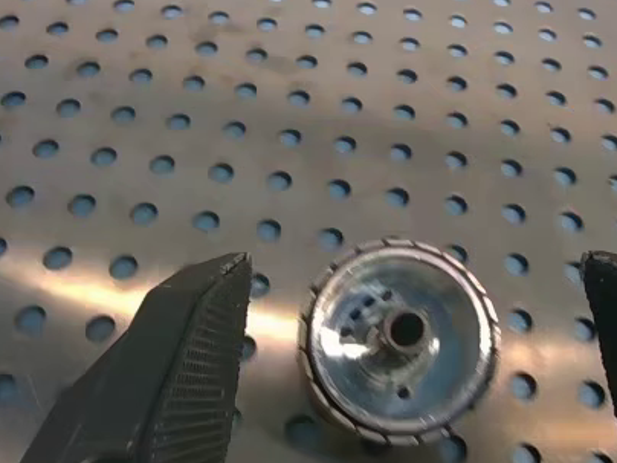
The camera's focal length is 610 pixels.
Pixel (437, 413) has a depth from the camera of 0.114 metres.
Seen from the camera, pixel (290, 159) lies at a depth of 0.167 metres.
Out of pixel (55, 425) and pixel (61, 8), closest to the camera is pixel (55, 425).
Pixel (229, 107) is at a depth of 0.176 metres.
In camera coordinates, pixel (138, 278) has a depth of 0.146 metres.
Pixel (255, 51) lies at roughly 0.191 metres from the camera.
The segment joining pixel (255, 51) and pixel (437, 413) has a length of 0.126 metres.
